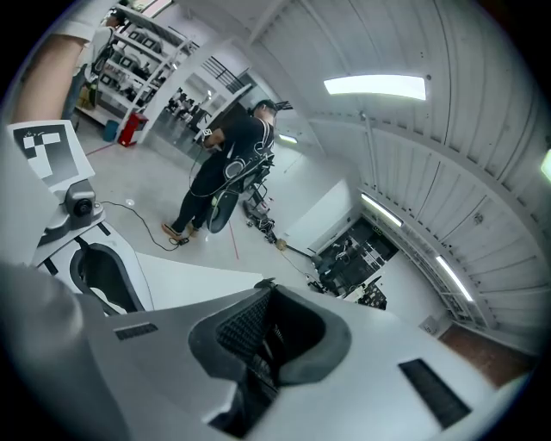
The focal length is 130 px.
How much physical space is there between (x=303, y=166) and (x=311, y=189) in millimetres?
949

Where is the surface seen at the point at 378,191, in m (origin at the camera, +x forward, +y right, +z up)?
(2.742, 2.627, 0.810)

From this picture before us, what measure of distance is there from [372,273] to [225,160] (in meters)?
4.86

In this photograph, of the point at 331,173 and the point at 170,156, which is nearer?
the point at 170,156

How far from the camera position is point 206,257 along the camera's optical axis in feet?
4.66

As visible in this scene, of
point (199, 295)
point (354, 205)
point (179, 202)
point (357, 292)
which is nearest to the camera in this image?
point (199, 295)

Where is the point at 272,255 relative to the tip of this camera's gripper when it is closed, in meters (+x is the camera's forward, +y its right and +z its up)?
(2.620, -0.040, -0.627)

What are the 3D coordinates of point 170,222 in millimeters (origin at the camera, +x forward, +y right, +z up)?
(1288, -1214, 11)

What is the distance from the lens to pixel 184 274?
319 millimetres

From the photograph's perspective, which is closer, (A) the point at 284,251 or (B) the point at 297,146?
(A) the point at 284,251

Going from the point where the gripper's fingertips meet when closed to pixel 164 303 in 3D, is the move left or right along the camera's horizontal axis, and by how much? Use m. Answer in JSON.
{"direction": "left", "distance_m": 0.249}

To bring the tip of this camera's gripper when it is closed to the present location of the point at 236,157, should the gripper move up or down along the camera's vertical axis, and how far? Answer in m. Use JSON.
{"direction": "up", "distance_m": 0.548}

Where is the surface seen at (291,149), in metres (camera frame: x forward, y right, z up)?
(4.296, 0.602, 2.669)

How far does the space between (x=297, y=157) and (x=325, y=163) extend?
1.11 meters

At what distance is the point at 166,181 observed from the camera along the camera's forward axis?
1666mm

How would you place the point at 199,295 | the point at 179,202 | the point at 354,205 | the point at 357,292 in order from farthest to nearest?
the point at 354,205 > the point at 179,202 > the point at 357,292 > the point at 199,295

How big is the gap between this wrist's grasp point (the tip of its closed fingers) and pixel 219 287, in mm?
364

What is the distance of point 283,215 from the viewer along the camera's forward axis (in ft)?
11.22

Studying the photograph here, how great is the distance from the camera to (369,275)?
3.52 meters

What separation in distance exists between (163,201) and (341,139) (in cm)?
350.1

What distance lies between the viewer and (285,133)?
4.45 meters

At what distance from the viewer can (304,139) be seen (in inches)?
151.24

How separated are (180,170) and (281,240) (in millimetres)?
2814

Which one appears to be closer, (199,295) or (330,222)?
(199,295)

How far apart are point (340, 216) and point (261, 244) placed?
2.67 meters

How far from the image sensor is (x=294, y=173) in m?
3.75

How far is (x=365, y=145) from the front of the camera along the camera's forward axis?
1.97 m
